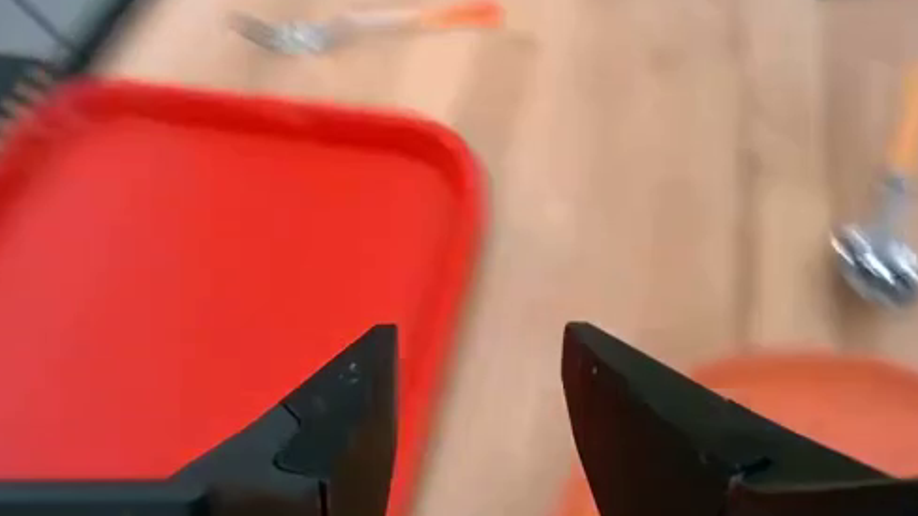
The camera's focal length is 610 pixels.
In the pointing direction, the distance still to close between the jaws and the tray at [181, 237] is 0.291 m.
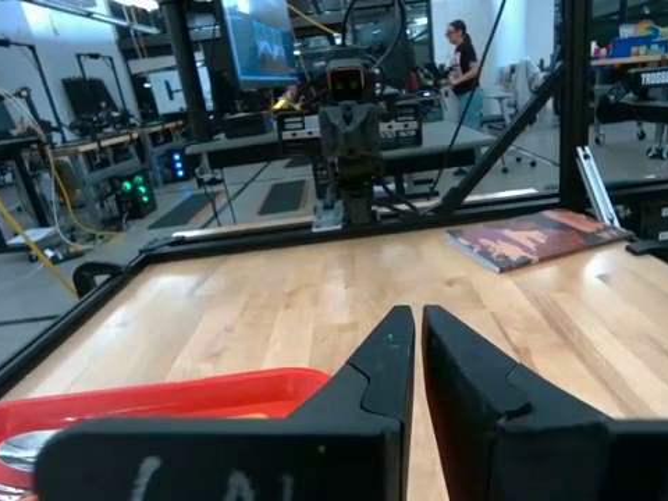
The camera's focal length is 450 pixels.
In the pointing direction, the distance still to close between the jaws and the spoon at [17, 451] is 0.164 m.
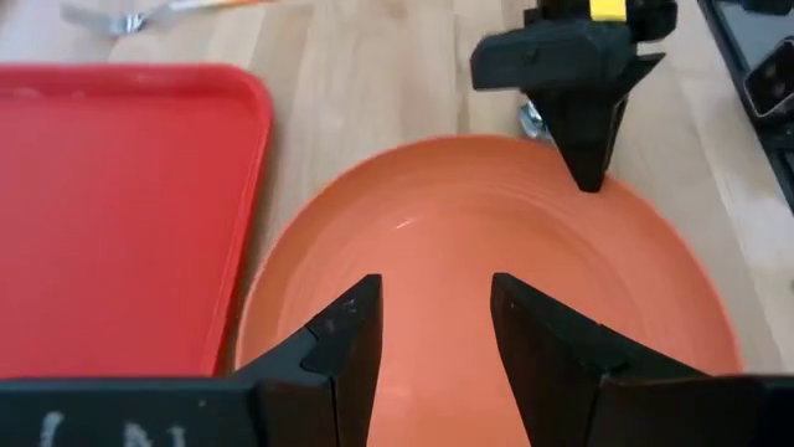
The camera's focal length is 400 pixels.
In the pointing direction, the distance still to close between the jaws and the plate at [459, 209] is 0.177 m.
